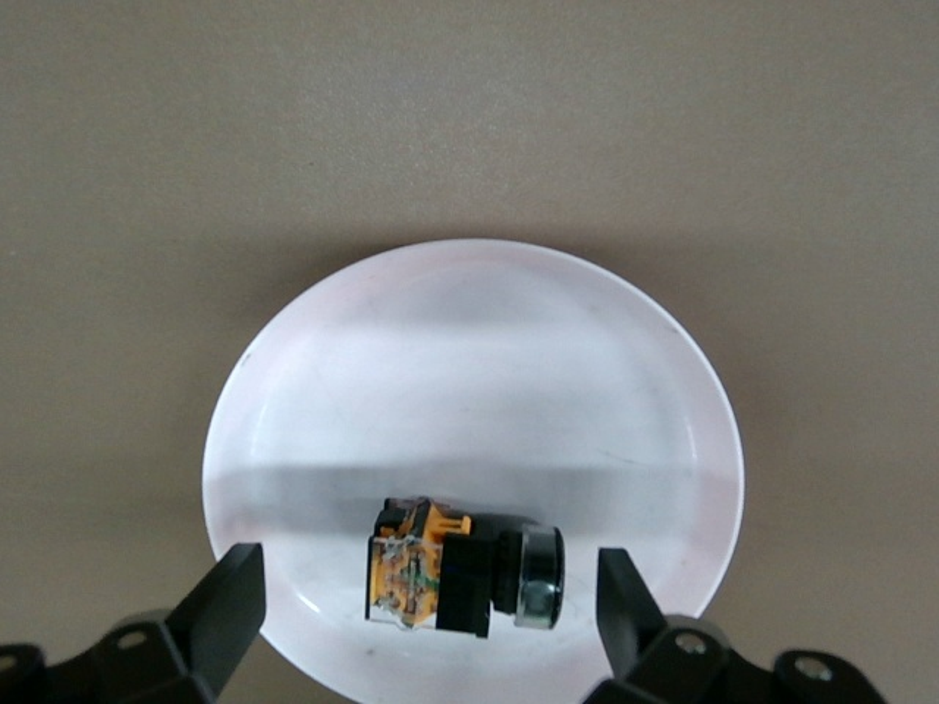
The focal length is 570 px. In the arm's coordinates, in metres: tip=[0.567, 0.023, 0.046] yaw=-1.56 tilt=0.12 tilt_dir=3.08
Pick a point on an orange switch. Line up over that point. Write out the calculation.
Orange switch: at (455, 566)
Spot straight below the gripper: (443, 484)
Offset right in the image: about 0.005 m
Offset up in the image: about -0.016 m
Image right, in the arm's axes = (cos(yaw), sin(yaw)) = (cos(-1.56), sin(-1.56)) = (0.011, -1.000)
Image up, in the arm's axes = (-sin(yaw), cos(yaw)) = (1.000, 0.011)
Move = offset right * image right + offset up * image up = 0.005 * (0.011, -1.000) + (-0.016) * (1.000, 0.011) = (-0.016, -0.005) m
Goal = tip + move = (0.567, 0.023) + (-0.016, -0.005) = (0.551, 0.018) m
Length of the move = sqrt((-0.016)^2 + (-0.005)^2) = 0.017 m
Lined up to begin with (within 0.02 m)? 0.017 < 0.02, so yes
